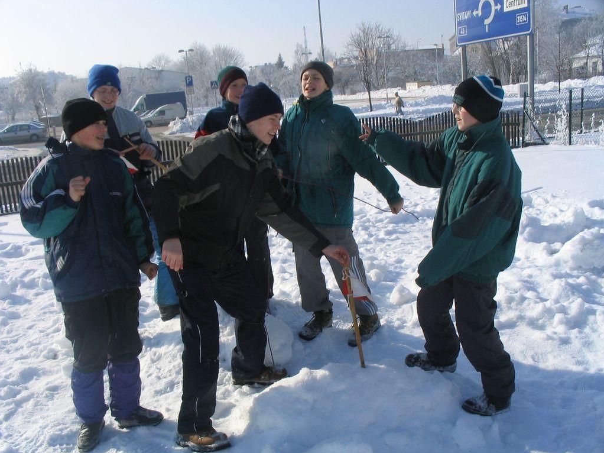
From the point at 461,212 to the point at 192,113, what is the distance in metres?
40.7

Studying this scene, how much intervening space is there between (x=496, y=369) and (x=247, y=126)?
1.84 m

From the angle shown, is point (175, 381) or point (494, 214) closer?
point (494, 214)

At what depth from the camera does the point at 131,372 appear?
277 centimetres

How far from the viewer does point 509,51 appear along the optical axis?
145ft

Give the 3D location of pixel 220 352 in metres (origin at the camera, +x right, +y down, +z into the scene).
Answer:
(-0.57, 0.88, 3.47)

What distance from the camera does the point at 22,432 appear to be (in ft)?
9.12

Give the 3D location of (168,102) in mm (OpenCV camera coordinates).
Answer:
(-12191, -11380, 45031)

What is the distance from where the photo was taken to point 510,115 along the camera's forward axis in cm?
1423

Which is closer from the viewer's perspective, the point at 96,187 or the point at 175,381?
the point at 96,187

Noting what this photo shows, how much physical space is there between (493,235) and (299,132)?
154 cm

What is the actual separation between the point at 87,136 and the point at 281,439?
1857mm

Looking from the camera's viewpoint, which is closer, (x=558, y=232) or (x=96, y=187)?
(x=96, y=187)

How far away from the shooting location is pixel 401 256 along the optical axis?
17.0ft

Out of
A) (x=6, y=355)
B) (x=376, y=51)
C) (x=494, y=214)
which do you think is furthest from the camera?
(x=376, y=51)

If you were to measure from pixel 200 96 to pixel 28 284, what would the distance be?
227ft

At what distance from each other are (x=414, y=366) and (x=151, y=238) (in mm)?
1792

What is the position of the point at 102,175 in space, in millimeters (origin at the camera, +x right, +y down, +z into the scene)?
(-1080, -277, 2666)

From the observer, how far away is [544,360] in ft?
10.5

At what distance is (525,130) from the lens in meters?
13.6

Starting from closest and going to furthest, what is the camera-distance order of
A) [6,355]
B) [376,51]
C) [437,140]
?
[437,140], [6,355], [376,51]

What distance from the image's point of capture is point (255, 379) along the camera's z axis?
306 centimetres

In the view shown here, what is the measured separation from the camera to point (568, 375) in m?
3.00
